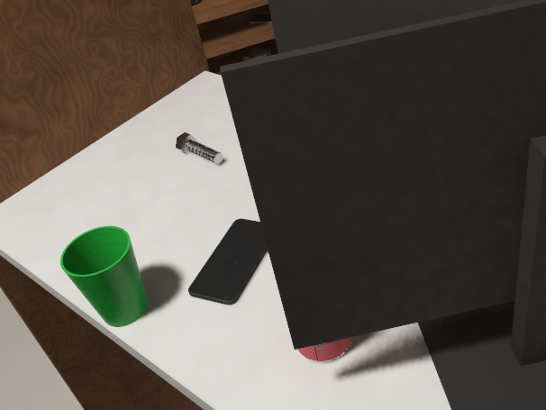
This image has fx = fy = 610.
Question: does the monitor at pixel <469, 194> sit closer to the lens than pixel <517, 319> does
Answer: yes

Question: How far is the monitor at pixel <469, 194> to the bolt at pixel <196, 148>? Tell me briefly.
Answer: Looks like 60.5 centimeters.

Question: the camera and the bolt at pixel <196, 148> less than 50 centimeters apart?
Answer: no

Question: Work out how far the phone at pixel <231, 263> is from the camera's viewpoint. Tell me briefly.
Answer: The phone at pixel <231, 263> sits about 82.6 centimeters away.

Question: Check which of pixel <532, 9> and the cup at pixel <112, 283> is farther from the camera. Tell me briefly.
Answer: the cup at pixel <112, 283>

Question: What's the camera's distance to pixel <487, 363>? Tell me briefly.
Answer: Close to 63.8 centimeters.

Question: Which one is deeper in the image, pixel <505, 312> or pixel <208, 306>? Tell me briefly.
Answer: Pixel <208, 306> is further away.

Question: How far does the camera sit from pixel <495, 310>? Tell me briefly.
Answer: Somewhere near 68.7 centimeters.

